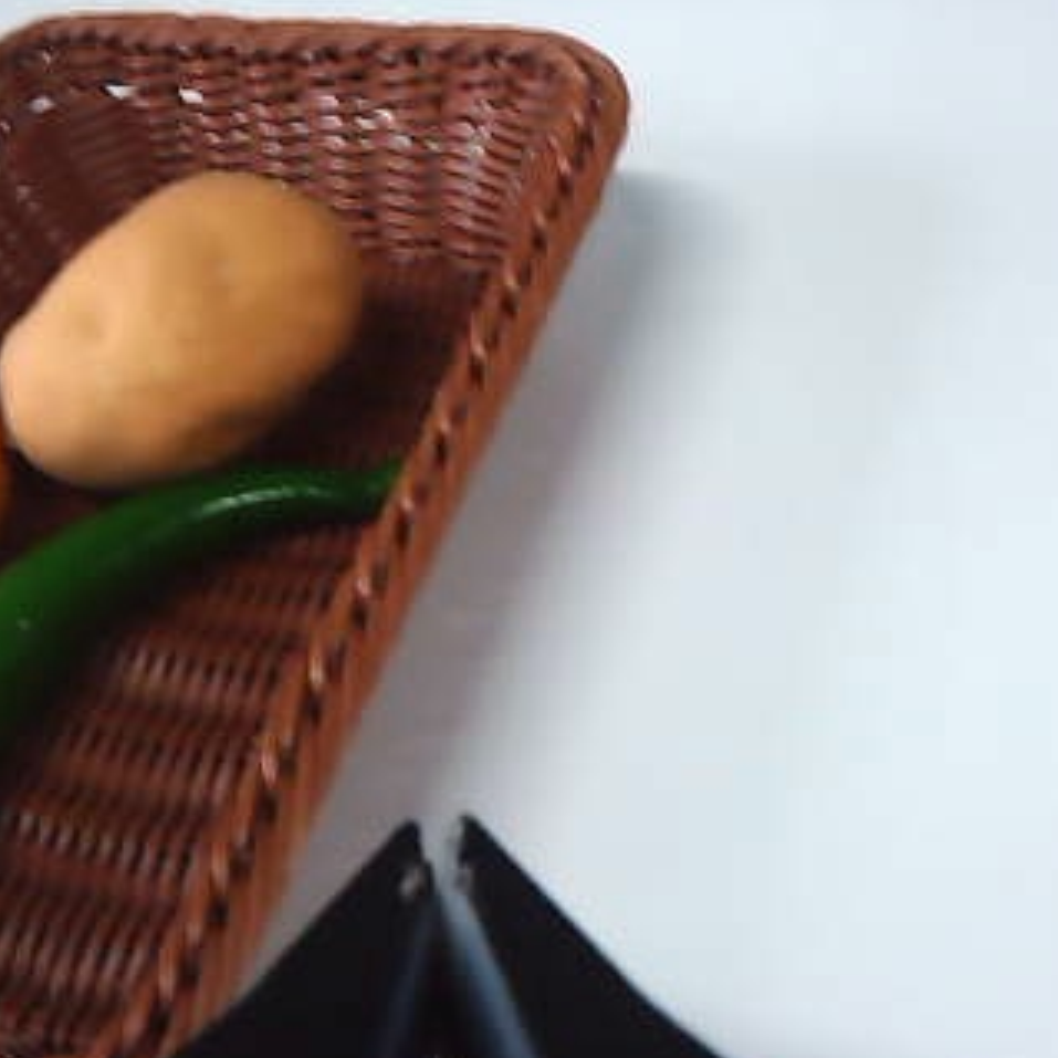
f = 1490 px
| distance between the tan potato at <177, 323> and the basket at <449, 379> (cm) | 6.3 |
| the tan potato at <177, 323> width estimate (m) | 0.059 |
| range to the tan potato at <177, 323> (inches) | 12.9 |
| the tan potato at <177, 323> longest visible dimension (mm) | 88 |
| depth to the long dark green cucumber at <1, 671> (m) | 0.316 |
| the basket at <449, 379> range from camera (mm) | 310 |
